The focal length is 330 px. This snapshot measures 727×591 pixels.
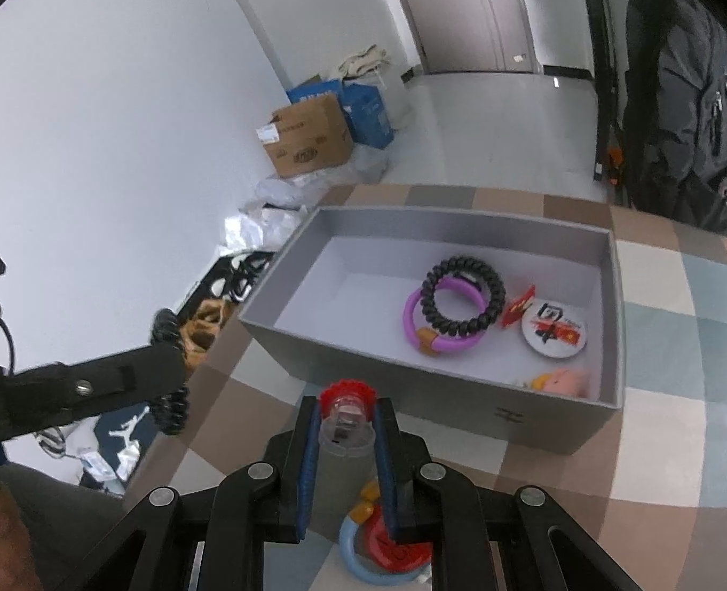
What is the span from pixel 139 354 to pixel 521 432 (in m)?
0.15

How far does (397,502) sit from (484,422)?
78 millimetres

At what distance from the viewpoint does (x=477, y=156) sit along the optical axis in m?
1.09

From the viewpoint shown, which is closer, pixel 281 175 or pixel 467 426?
pixel 467 426

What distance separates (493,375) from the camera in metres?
0.17

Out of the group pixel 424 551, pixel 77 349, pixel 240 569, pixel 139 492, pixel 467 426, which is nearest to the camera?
pixel 240 569

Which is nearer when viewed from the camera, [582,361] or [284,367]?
[582,361]

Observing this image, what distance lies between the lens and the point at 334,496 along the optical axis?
14.8 cm

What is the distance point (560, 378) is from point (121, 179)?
39.44 inches

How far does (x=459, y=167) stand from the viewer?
42.08 inches

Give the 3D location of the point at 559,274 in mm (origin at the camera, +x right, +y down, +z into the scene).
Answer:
(112, -14, 165)

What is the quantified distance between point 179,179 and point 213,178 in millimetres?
126

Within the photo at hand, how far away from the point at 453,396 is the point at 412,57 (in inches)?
101.43

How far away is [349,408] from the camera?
0.11 metres

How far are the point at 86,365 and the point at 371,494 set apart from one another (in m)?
0.13

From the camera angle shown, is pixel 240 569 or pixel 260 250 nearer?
pixel 240 569

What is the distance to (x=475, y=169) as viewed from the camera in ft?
3.42

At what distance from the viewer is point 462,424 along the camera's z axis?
0.476ft

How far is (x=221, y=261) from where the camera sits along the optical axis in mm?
1005

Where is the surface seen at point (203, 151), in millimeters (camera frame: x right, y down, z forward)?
(-497, -469, 886)

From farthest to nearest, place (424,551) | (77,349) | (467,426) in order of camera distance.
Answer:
(77,349) → (467,426) → (424,551)

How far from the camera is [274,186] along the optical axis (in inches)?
42.40

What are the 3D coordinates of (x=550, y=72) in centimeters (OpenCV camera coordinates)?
(127.5, -153.3, 158.0)
